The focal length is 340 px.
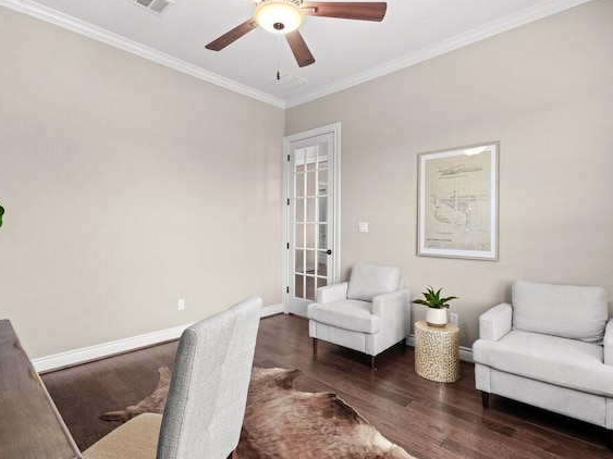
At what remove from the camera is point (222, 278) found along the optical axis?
4.07 meters

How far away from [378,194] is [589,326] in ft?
6.96

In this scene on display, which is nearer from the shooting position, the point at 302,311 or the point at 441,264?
the point at 441,264

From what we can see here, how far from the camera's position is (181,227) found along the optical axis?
3.67 m

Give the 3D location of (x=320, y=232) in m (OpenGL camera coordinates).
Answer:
(0.18, -0.04, -4.42)

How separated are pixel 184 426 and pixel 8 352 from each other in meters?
0.92

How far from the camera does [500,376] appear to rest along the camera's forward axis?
7.54 ft

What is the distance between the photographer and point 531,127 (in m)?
2.87

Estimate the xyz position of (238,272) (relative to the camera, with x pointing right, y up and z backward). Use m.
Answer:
(-0.87, -0.55, -4.25)

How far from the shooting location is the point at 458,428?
216 cm

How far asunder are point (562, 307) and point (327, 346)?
2041 mm

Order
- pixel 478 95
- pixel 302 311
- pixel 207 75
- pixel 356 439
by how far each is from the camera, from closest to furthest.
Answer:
pixel 356 439 → pixel 478 95 → pixel 207 75 → pixel 302 311

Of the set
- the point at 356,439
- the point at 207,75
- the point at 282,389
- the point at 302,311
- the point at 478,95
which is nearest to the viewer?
the point at 356,439

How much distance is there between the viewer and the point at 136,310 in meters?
3.31

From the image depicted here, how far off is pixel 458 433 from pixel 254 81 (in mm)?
4005

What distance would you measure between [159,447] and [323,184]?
3.80 metres

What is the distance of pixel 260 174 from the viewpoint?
4.52m

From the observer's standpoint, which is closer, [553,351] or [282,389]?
[553,351]

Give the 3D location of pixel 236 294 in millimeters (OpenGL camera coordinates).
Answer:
(-887, -818, -4209)

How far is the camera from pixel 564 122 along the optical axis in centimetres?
273

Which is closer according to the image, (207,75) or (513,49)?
(513,49)

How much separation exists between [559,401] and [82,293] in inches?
145

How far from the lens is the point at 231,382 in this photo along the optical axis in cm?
104
